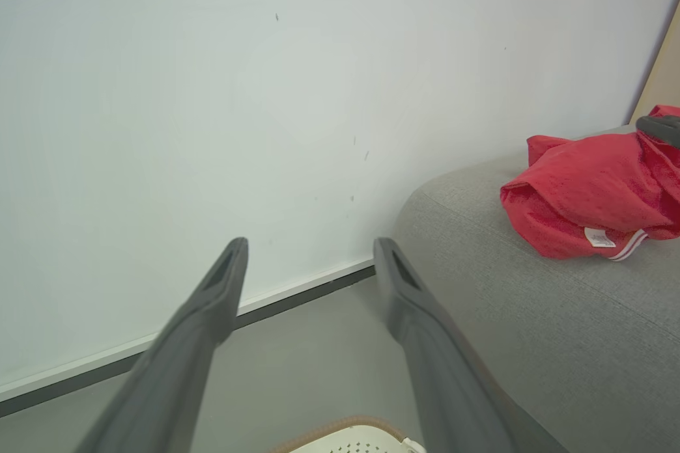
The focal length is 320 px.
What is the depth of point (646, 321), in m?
0.33
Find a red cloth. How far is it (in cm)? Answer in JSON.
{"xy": [613, 183], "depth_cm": 35.2}
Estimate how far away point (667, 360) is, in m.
0.31
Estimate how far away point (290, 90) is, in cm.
52.0
